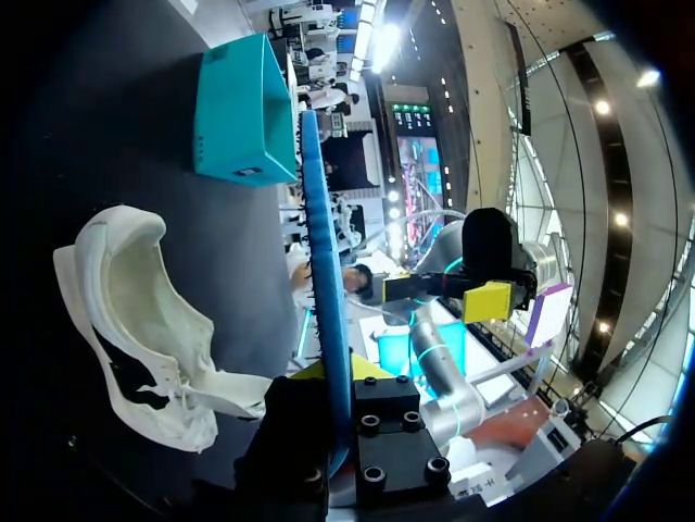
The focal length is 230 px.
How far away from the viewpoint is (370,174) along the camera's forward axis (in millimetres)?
6176

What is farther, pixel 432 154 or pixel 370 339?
pixel 432 154

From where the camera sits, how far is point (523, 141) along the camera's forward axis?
3.555m

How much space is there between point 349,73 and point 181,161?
6.933m

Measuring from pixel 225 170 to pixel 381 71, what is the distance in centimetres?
759.1

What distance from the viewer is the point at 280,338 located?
769 mm

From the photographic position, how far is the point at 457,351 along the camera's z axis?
142.5cm

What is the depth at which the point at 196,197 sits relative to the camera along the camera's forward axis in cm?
33.1

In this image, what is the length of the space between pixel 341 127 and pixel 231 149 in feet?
20.157

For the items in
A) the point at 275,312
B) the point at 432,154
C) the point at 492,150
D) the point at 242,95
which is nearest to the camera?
the point at 242,95

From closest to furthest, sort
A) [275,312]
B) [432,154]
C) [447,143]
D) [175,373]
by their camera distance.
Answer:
[175,373] < [275,312] < [447,143] < [432,154]

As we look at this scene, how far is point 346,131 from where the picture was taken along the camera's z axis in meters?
5.744

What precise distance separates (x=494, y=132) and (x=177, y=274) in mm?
6250

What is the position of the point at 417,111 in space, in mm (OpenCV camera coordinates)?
(2195, -4715, 5588)

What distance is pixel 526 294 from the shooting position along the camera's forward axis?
0.159 m

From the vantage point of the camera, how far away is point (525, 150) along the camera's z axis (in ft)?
11.917

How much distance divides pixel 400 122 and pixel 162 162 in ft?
23.470

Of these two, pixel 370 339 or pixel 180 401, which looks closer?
pixel 180 401

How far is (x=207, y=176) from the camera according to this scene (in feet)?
1.208

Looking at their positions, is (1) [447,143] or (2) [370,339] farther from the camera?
(1) [447,143]

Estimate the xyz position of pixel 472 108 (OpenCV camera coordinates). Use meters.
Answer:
(3.150, -3.907, 4.016)

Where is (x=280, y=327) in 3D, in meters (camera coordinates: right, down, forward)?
(-0.236, 0.223, 0.795)

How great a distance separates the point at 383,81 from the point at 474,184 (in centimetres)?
411.3
